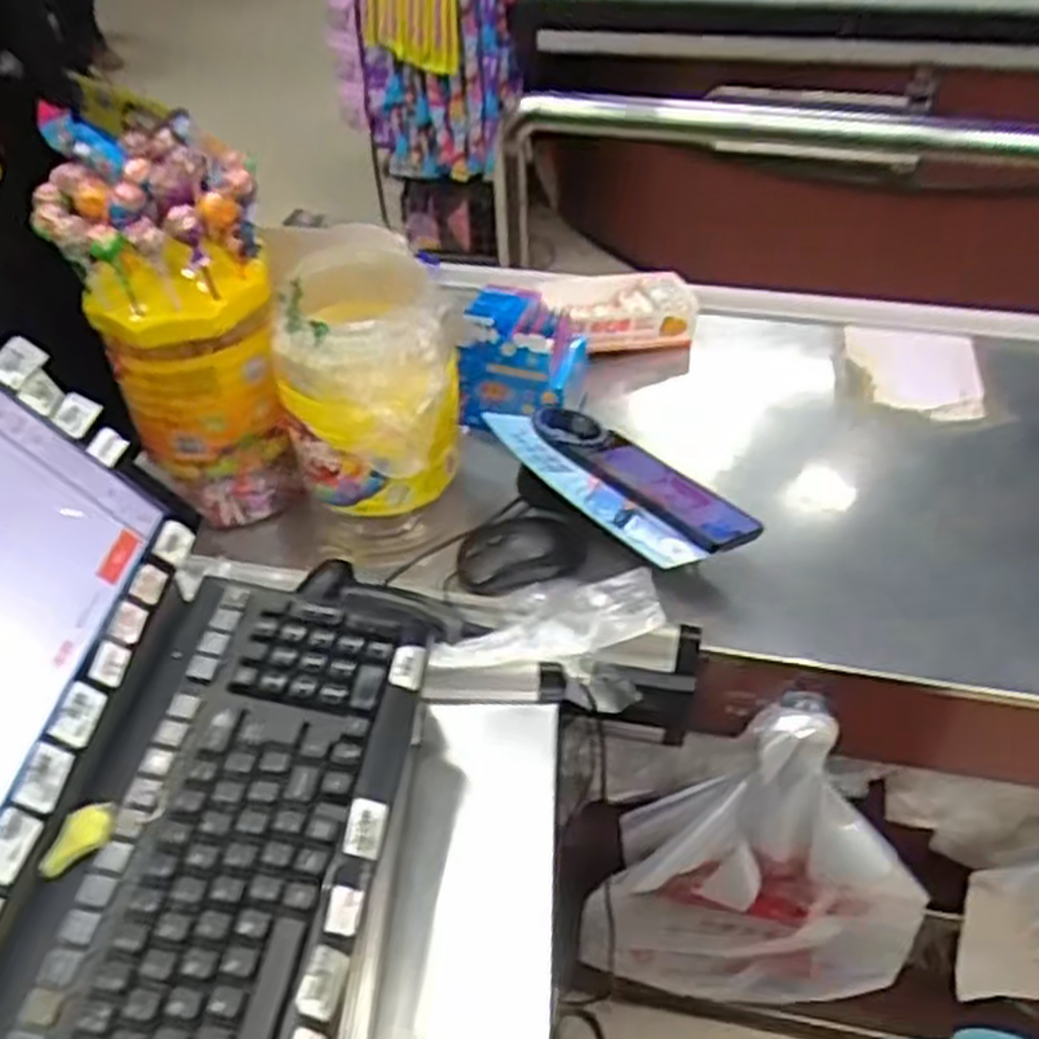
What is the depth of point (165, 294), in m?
0.756
